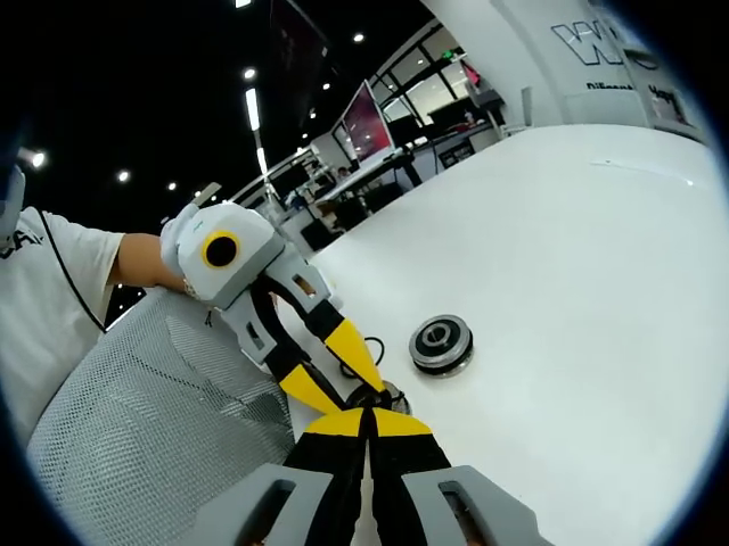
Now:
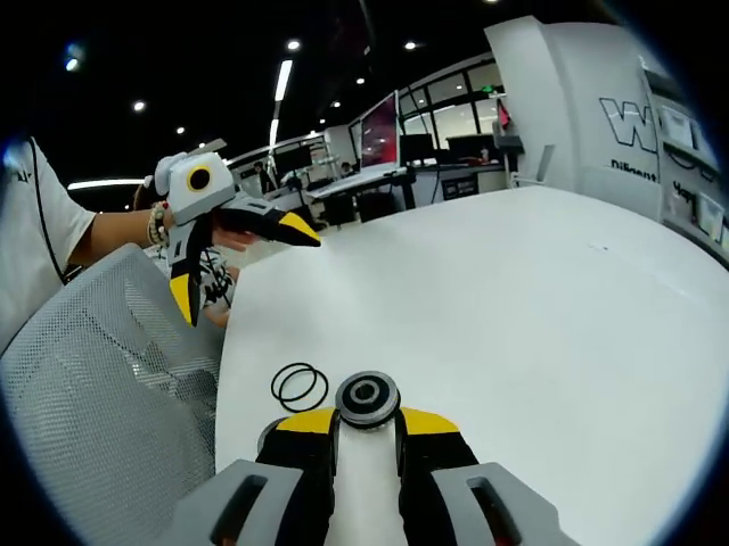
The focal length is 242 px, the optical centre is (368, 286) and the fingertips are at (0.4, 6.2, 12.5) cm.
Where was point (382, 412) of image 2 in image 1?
[458, 351]
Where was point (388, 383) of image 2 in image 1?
[458, 323]
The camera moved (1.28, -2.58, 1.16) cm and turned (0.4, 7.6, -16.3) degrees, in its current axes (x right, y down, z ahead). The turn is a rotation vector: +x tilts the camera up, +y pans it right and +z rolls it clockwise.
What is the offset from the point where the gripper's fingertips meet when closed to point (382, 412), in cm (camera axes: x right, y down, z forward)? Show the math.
Same point in image 1: (458, 351)
Lens distortion: too large to triangulate
Depth ≈ 13.2 cm
Right of the camera ≈ 0.9 cm
Down from the camera ≈ 7.7 cm
From the fingertips = (right, down, depth) - fingertips = (0.9, 7.7, 13.2) - (0.4, 6.2, 12.5) = (0.5, 1.5, 0.7) cm
Between the fingers? maybe
